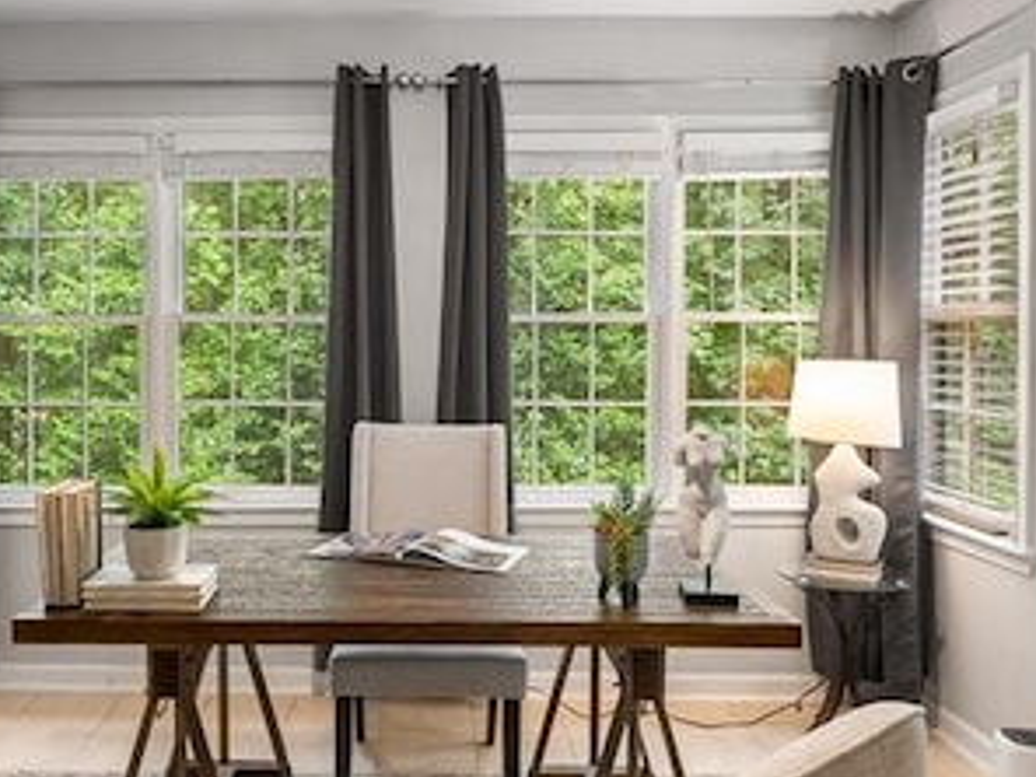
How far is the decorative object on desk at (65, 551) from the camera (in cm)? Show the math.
Edge pixels: (69, 479), (68, 607)
Actual size ≈ 27.3 cm
Size in the image = √((69 - 68)² + (607 - 479)²) = 128 px
Focal length ≈ 1110 px
Distance = focal length · actual size / size in the image = 1110 · 27.3 / 128 = 236.7 cm
